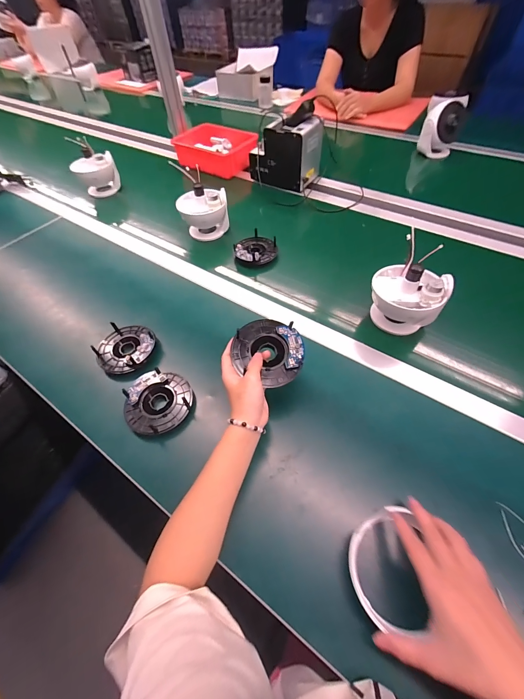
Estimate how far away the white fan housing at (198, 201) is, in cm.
70.1
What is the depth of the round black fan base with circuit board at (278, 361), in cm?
40.2
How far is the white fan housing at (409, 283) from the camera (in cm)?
48.4
